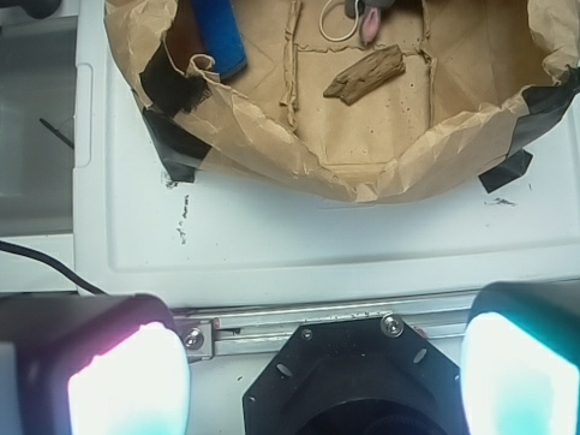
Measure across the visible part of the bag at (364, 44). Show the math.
True span ≈ 21.8 cm
Edges: (111, 44), (578, 44)
Apparent span = 578 − 111 = 467 px
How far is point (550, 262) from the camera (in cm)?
28.8
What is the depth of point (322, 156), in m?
0.295
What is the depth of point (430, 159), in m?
0.167
